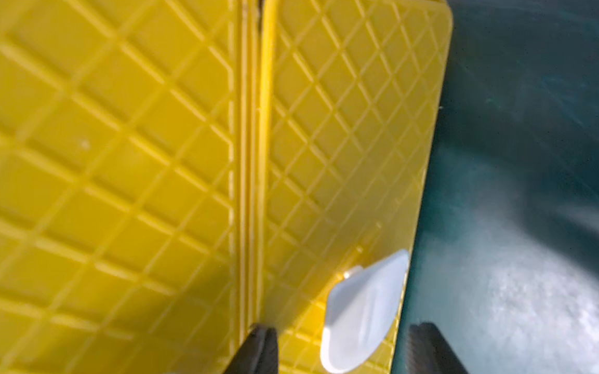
From where the picture was taken, the spot at pixel (413, 52) is about 0.095 metres away.
From the viewpoint of this photo, the spot at pixel (298, 204) is 0.090 metres away.
Along the camera's viewing axis, the spot at pixel (79, 252) is 0.065 metres out.
Measured from the camera, the spot at pixel (389, 147) is 0.104 metres away.
The 3D distance between the spot at pixel (79, 252) and the spot at pixel (228, 356) comes to 0.046 metres.
The distance between the camera and the spot at pixel (228, 356) comes out to 0.095 metres.
The depth at the spot at pixel (255, 125) is 0.075 metres.
